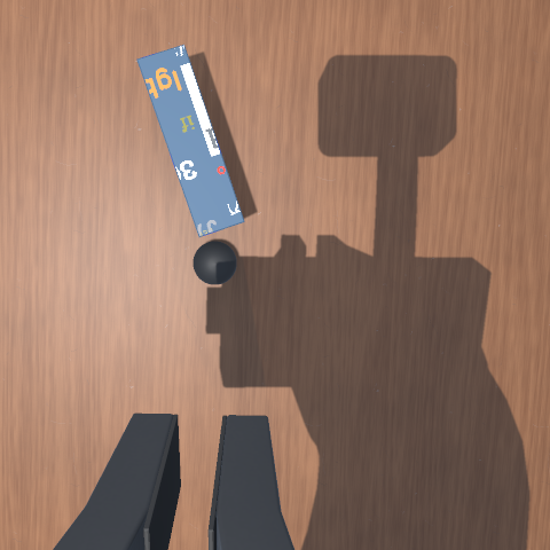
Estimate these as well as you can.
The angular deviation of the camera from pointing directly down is 9 deg.
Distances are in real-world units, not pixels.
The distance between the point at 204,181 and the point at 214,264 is 7.3 cm.
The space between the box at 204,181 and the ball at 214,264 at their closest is 0.7 cm.
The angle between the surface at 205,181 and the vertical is 90 deg.
